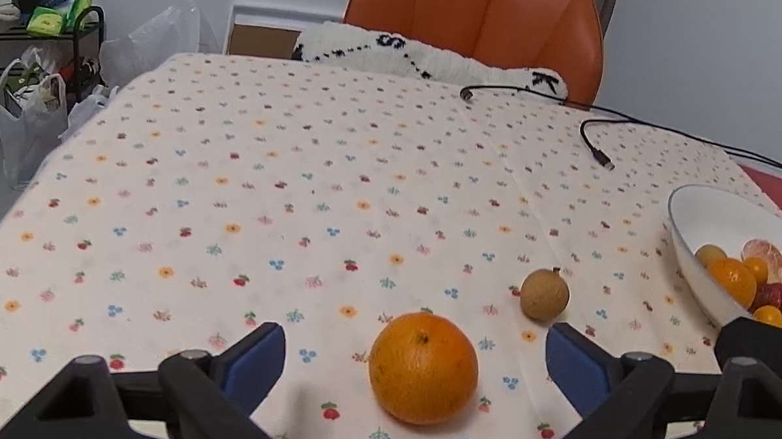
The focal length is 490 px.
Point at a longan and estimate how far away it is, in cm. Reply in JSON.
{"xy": [543, 293], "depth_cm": 23.0}
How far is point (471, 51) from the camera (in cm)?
88.3
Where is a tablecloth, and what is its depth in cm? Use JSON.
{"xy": [226, 196], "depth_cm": 26.5}
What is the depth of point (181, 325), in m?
0.184
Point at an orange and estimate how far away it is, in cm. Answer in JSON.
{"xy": [424, 368], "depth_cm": 16.2}
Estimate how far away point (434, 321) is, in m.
0.175
